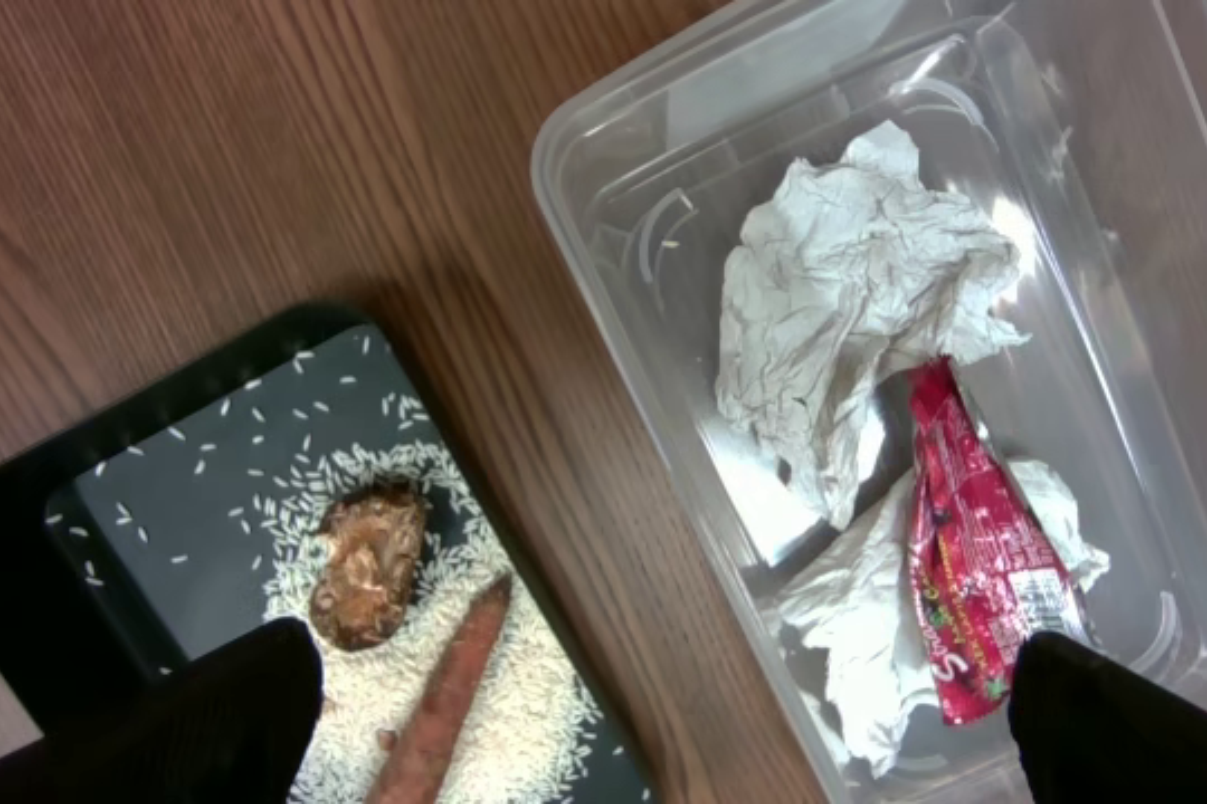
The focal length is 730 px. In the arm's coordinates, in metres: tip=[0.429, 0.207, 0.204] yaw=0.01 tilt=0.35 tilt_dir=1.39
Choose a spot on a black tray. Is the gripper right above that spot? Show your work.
Black tray: pixel (153, 537)
Where the gripper would land: (632, 426)
Error right in the picture ~ -0.198 m
Error up in the picture ~ -0.047 m
Picture right, in the arm's axes = (cos(yaw), sin(yaw)) = (cos(0.01), sin(0.01)) = (1.000, 0.010)
Picture up, in the arm's axes = (-sin(yaw), cos(yaw)) = (-0.010, 1.000)
Move = error right * picture right + error up * picture up = -0.198 * (1.000, 0.010) + (-0.047) * (-0.010, 1.000) = (-0.198, -0.049) m
Goal = tip + move = (0.429, 0.207) + (-0.198, -0.049) = (0.231, 0.158) m
Distance to move = sqrt((-0.198)**2 + (-0.049)**2) = 0.204 m
Lined up (within 0.02 m)? 0.204 >= 0.02, so no
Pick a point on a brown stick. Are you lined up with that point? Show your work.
Brown stick: pixel (454, 682)
Where the gripper would land: (632, 426)
Error right in the picture ~ -0.071 m
Error up in the picture ~ -0.100 m
Picture right, in the arm's axes = (cos(yaw), sin(yaw)) = (cos(0.01), sin(0.01)) = (1.000, 0.010)
Picture up, in the arm's axes = (-sin(yaw), cos(yaw)) = (-0.010, 1.000)
Move = error right * picture right + error up * picture up = -0.071 * (1.000, 0.010) + (-0.100) * (-0.010, 1.000) = (-0.070, -0.101) m
Goal = tip + move = (0.429, 0.207) + (-0.070, -0.101) = (0.359, 0.106) m
Distance to move = sqrt((-0.070)**2 + (-0.101)**2) = 0.123 m
Lined up (within 0.02 m)? 0.123 >= 0.02, so no
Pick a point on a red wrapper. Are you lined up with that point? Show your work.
Red wrapper: pixel (966, 561)
Where the gripper would land: (632, 426)
Error right in the picture ~ 0.126 m
Error up in the picture ~ -0.044 m
Picture right, in the arm's axes = (cos(yaw), sin(yaw)) = (cos(0.01), sin(0.01)) = (1.000, 0.010)
Picture up, in the arm's axes = (-sin(yaw), cos(yaw)) = (-0.010, 1.000)
Move = error right * picture right + error up * picture up = 0.126 * (1.000, 0.010) + (-0.044) * (-0.010, 1.000) = (0.126, -0.043) m
Goal = tip + move = (0.429, 0.207) + (0.126, -0.043) = (0.555, 0.164) m
Distance to move = sqrt(0.126**2 + (-0.043)**2) = 0.133 m
Lined up (within 0.02 m)? 0.133 >= 0.02, so no
